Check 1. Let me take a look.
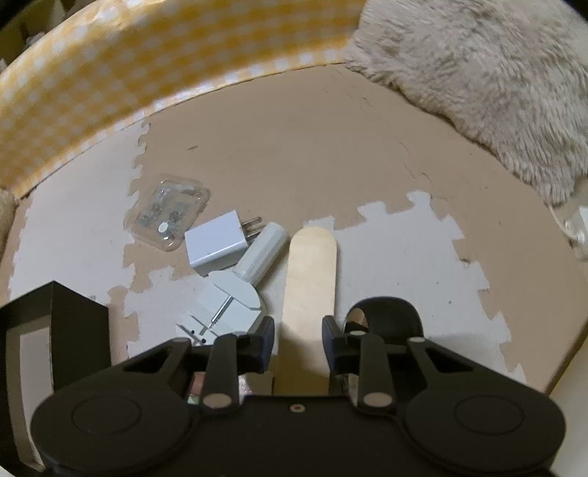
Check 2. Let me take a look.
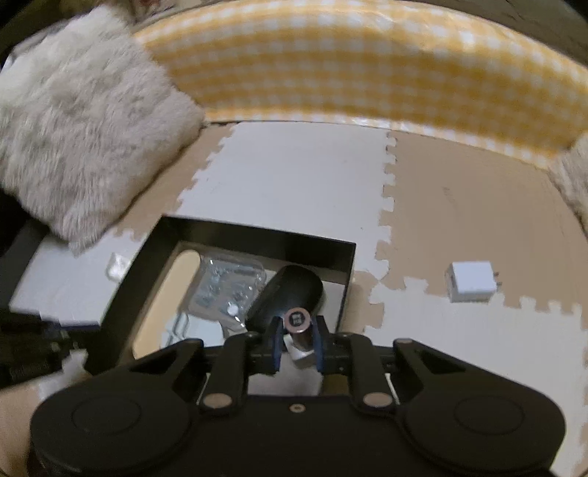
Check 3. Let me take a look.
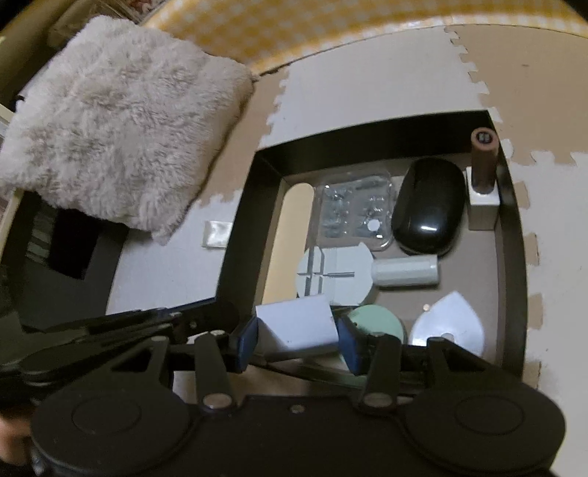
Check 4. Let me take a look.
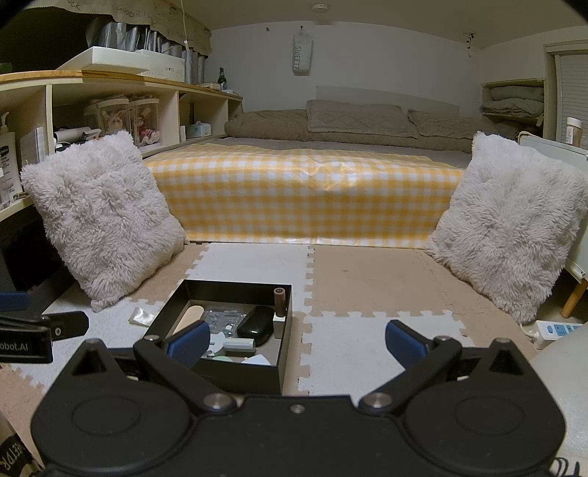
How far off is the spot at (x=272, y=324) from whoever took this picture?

431 millimeters.

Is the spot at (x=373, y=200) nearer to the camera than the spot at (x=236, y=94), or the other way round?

The spot at (x=373, y=200).

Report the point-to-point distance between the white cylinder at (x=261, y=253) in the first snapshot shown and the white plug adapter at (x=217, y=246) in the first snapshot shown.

35 millimeters.

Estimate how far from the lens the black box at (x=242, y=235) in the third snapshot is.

220 millimeters.

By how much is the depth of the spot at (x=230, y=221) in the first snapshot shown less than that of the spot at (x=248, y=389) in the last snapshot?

119 millimeters.

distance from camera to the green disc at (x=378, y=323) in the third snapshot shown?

180 millimeters.

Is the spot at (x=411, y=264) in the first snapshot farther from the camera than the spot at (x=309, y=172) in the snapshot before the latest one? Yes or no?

No.

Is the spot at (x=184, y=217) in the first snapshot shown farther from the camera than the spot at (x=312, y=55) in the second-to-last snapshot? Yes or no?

No.

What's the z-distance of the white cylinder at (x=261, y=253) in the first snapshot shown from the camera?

189 millimeters.

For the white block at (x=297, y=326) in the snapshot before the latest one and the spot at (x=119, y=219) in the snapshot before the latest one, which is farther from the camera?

The spot at (x=119, y=219) in the snapshot before the latest one.

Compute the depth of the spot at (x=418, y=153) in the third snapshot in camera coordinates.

195 millimeters.

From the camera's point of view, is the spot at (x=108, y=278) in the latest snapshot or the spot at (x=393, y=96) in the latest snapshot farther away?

The spot at (x=393, y=96) in the latest snapshot.

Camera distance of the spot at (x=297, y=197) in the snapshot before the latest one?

257 millimeters.

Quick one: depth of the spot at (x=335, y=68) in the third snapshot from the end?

339 millimeters.

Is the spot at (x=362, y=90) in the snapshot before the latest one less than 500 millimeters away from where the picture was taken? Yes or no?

Yes.

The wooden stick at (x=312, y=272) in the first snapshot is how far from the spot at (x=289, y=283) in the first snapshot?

18 millimeters.

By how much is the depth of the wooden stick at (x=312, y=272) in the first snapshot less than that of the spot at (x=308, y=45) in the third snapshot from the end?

119 millimeters.

